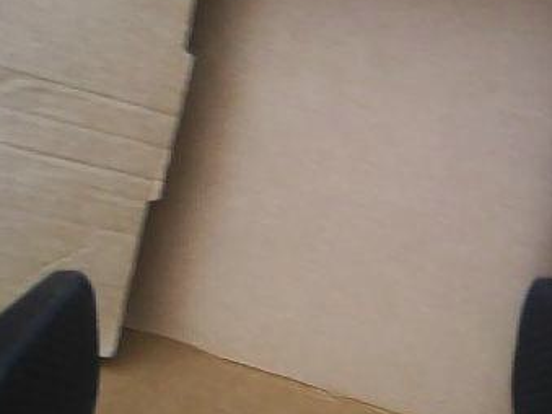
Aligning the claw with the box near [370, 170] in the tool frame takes 3 centimeters to the right and 6 centimeters down.
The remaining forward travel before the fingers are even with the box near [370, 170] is 20 centimeters.
